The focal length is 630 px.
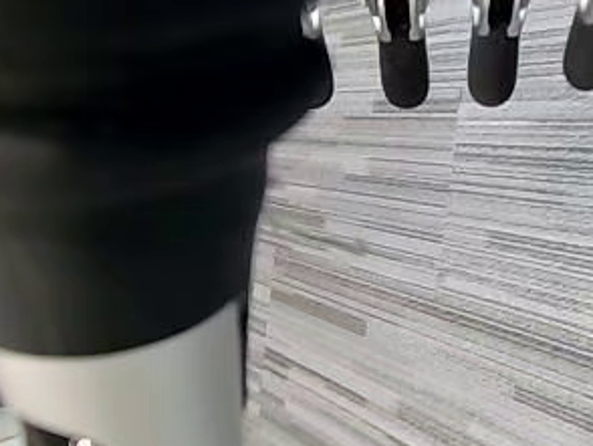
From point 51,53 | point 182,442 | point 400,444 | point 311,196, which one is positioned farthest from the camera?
point 311,196

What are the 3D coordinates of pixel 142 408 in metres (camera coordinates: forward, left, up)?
(0.067, 0.015, -0.019)

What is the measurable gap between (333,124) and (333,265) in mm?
239

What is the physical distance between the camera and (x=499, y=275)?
0.796m

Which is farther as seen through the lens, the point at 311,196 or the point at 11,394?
the point at 311,196

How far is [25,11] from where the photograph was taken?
0.049m

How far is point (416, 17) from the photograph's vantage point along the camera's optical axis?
153 mm

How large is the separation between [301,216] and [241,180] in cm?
107.6

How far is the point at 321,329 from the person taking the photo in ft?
3.557

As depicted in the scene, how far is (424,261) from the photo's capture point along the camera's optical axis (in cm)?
90.2

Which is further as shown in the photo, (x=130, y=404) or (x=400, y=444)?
(x=400, y=444)

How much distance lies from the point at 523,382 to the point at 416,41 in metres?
0.695

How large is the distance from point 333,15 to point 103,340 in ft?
3.564

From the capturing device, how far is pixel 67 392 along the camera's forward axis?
0.064 meters

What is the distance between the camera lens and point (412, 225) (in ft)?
3.029

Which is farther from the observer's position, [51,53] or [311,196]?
[311,196]

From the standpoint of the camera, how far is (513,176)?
0.782m

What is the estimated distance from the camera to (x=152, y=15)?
0.166 ft

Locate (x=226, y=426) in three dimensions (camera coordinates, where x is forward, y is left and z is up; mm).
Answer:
(77, 8, -24)

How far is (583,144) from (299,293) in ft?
1.917

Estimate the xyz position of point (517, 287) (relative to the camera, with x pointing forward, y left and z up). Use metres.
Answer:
(0.772, -0.279, -0.081)

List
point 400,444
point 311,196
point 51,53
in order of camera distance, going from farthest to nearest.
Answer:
1. point 311,196
2. point 400,444
3. point 51,53

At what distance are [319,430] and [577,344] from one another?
0.517m
